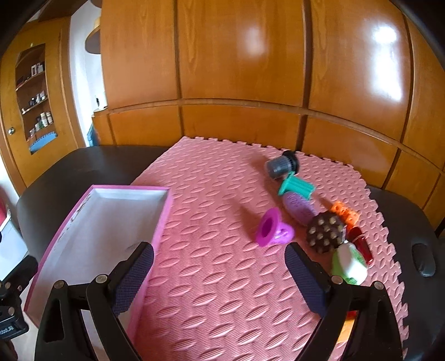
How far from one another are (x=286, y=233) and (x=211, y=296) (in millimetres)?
127

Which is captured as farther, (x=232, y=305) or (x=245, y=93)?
(x=245, y=93)

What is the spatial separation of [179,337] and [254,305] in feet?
0.308

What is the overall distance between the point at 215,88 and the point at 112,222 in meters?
0.432

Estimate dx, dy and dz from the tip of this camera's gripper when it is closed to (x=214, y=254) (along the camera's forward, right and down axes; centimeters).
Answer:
(9.4, -0.8, 4.6)

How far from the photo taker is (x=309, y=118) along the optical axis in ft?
1.311

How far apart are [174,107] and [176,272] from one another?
498 millimetres

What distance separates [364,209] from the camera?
0.281m

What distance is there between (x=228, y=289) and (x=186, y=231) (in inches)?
4.26

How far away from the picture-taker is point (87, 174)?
46.8cm

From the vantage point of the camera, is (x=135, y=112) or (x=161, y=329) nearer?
(x=161, y=329)

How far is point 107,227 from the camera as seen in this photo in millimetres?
243

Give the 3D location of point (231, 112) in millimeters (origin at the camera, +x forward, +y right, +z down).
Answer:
(466, 36, -240)

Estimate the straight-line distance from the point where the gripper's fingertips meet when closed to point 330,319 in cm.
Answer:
9.8

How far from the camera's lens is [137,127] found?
590mm

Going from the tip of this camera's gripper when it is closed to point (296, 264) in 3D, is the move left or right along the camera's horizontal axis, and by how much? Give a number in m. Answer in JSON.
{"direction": "right", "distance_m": 0.045}

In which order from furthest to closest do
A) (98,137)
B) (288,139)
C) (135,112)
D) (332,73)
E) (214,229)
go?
1. (98,137)
2. (135,112)
3. (288,139)
4. (332,73)
5. (214,229)

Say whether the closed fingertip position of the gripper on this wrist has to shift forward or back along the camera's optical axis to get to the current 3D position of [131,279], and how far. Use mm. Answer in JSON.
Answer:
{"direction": "back", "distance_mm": 53}

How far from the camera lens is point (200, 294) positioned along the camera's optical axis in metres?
0.177

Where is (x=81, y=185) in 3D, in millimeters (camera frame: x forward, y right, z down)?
(414, -434, -27)

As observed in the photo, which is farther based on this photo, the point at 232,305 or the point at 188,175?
the point at 188,175

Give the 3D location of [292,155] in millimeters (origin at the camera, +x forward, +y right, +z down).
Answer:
(338, 157, -81)

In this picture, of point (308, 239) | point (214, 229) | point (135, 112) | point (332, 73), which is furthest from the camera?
point (135, 112)

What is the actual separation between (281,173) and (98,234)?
0.369m

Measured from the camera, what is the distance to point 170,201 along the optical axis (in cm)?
27.1

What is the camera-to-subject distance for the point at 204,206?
0.971 ft

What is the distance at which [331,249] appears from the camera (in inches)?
7.79
